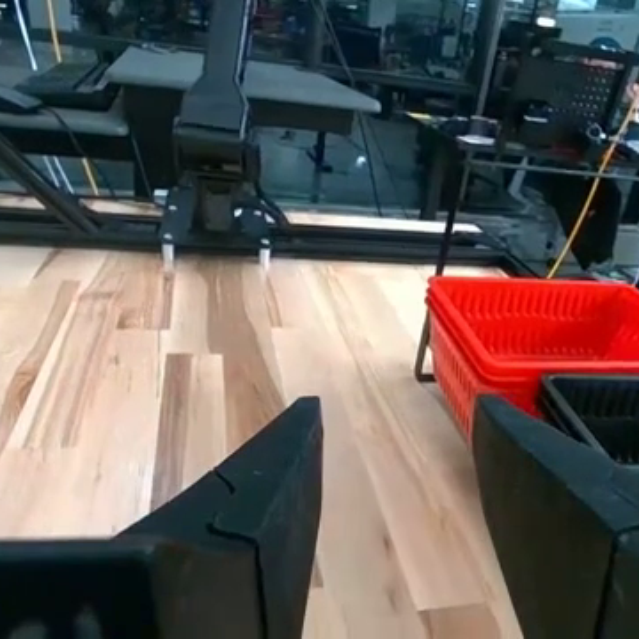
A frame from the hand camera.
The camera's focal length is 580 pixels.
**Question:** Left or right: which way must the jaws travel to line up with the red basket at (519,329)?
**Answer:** Right

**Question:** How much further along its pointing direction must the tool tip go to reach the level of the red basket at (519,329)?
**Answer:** 29.1 cm

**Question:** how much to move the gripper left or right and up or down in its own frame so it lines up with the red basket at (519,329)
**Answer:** Right by 11.1 cm and down by 9.6 cm

